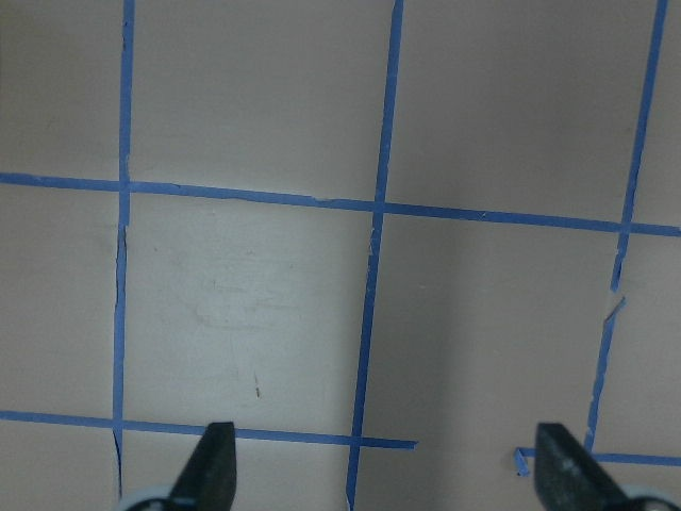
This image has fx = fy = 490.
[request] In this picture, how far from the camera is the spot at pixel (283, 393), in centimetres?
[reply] 49.4
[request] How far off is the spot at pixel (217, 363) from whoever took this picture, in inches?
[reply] 19.2
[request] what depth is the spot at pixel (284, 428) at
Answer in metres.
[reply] 0.500
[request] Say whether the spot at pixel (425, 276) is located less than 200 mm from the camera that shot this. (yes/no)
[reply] No.
